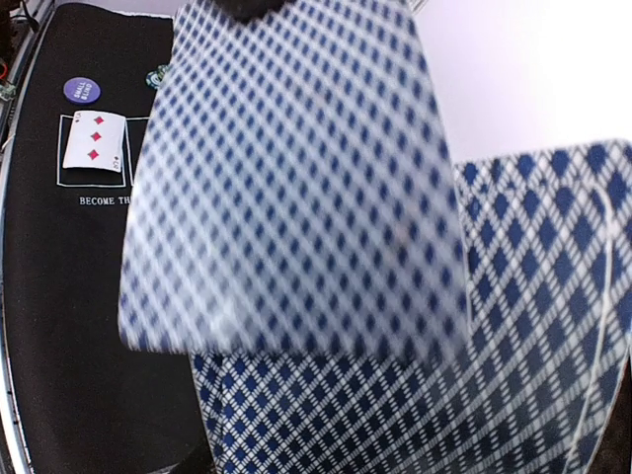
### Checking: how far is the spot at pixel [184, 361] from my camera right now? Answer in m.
About 0.248 m

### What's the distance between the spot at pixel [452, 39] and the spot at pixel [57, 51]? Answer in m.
About 0.718 m

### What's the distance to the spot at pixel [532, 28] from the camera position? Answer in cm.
About 45.8 cm

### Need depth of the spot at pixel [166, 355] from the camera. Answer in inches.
About 9.5 in

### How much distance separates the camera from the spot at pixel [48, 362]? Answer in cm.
About 17.9 cm

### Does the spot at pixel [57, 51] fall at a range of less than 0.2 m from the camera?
No

